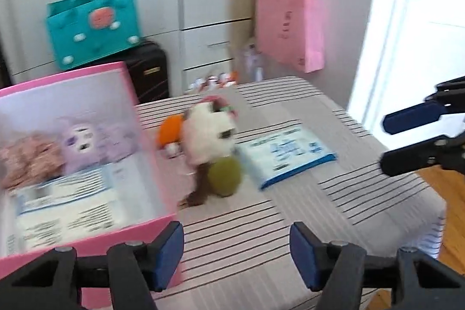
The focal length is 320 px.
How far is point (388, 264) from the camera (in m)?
0.090
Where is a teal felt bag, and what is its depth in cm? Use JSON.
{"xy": [94, 25], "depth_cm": 86.6}
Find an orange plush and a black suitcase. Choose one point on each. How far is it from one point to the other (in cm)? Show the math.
Orange plush: at (170, 128), depth ~ 43.6 cm
Black suitcase: at (146, 60), depth ~ 101.6 cm
Offset in the image plane ~ 34.5 cm
Depth offset = 101.6 - 43.6 = 58.0 cm
Distance = sqrt(offset in the image plane**2 + depth offset**2) = sqrt(34.5**2 + 58.0**2) = 67.5 cm
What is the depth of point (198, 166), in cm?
40.3
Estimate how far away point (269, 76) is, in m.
1.392
